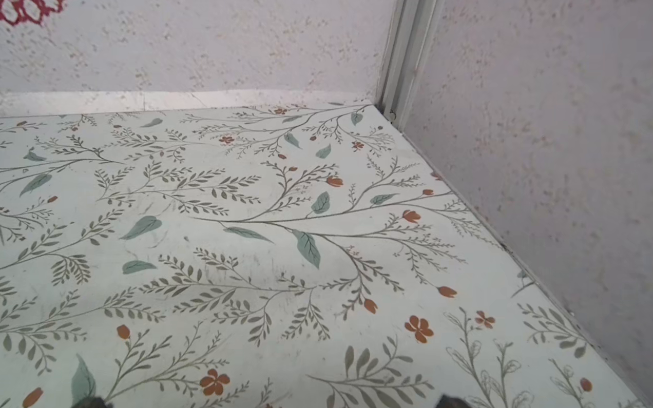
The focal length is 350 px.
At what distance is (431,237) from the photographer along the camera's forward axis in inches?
11.40

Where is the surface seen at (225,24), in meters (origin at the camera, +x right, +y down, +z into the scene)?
(-0.125, -0.205, 0.417)

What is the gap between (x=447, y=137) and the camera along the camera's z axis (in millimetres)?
445

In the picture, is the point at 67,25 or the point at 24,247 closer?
the point at 24,247

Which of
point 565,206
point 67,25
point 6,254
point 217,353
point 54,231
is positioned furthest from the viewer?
point 67,25

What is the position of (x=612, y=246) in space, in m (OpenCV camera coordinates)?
(0.205, 0.030, 0.287)

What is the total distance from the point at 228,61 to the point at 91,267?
1.029ft

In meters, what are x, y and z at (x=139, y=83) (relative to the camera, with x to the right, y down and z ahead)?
(-0.242, -0.145, 0.419)

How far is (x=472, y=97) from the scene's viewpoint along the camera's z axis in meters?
0.406

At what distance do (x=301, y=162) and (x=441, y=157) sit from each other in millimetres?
198

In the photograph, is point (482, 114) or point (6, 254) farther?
point (482, 114)

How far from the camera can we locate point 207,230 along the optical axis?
0.259 meters

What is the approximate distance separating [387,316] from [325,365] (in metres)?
0.054

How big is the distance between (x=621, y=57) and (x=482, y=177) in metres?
0.143

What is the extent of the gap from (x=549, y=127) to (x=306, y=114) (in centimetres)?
24.0

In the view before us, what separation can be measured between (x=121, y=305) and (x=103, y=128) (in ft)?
0.772

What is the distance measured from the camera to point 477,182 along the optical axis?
40.4 centimetres

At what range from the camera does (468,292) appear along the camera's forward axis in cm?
25.3

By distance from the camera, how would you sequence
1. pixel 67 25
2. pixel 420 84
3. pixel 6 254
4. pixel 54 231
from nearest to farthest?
1. pixel 6 254
2. pixel 54 231
3. pixel 67 25
4. pixel 420 84

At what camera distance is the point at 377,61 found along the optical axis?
20.06 inches

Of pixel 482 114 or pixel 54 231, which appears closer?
pixel 54 231

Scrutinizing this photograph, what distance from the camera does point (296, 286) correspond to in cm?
23.3

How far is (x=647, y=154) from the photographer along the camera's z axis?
0.267m
